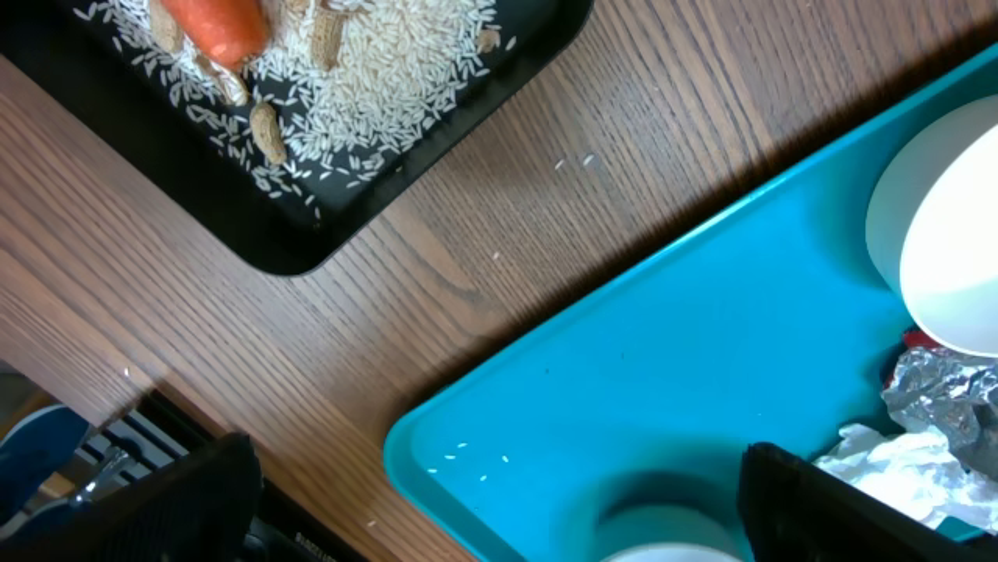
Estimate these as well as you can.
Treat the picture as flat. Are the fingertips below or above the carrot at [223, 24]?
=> Below.
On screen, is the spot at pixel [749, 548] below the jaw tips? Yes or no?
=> Yes.
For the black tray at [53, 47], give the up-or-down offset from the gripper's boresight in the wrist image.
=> Up 68 mm.
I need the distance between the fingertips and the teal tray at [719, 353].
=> Around 227 mm.
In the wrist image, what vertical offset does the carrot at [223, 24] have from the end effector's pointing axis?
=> Up 76 mm.
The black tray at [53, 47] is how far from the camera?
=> Around 219 mm.
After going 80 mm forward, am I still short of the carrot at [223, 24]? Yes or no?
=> Yes.
